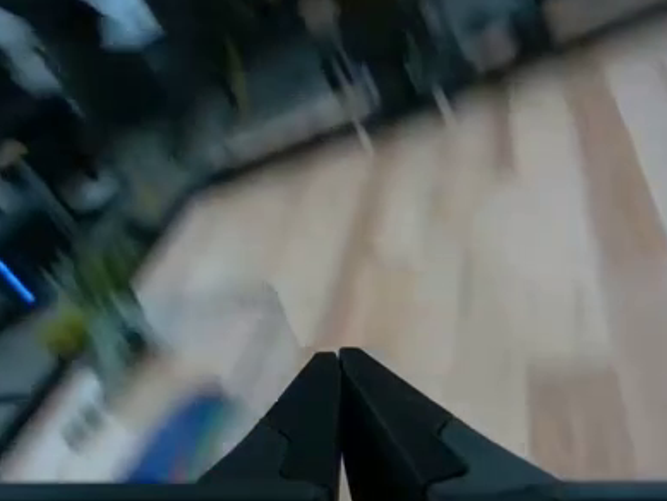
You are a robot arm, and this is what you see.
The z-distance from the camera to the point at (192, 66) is 226 mm.
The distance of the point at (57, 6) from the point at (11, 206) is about 3695 mm.
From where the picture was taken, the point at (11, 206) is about 3353 mm away.
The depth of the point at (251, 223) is 680 mm.
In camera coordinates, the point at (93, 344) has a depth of 499 mm.
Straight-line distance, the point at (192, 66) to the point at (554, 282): 269 mm.
